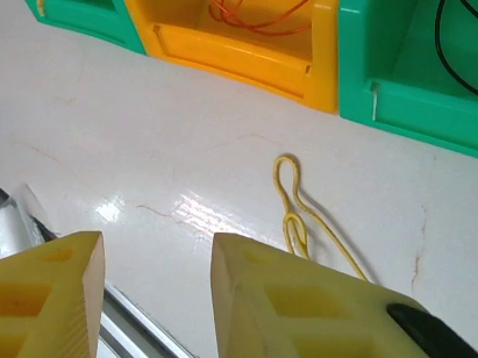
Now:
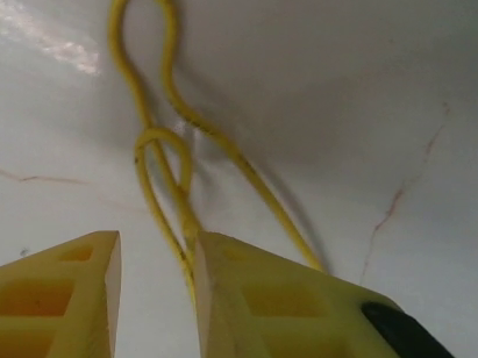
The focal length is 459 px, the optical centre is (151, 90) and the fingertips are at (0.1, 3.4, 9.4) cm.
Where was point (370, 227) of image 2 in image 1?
[408, 278]
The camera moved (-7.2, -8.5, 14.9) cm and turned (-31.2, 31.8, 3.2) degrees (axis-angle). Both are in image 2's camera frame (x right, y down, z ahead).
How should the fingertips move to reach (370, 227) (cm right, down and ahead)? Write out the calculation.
In image 1: (408, 278)
Lens distortion: small
Without the rotation = (408, 278) rotated by (31.2, -31.8, -3.2) degrees = (122, 0)
Disparity in x = 122 − 370 = -248 px
Pixels from centre = 122 − 151 = -29 px
Depth = (focal length × move right − pixels from centre × move ahead) ÷ disparity = (459 × (-7.2) − (-29) × 14.9) ÷ (-248) = (-3304.8 − (-432.1)) ÷ (-248) = -2872.7 ÷ (-248) = 11.6 cm
Right of the camera = (x − centre x) × depth ÷ focal length = (370 − 151) × 11.6 ÷ 459 = 5.5 cm
Down from the camera = (y − centre y) × depth ÷ focal length = (227 − 90) × 11.6 ÷ 459 = 3.5 cm
Offset = (right, down, depth) − fingertips = (5.5, 3.5, 11.6) − (0.1, 3.4, 9.4) = (5.4, 0.1, 2.2) cm
Is that point where the fingertips would close? no
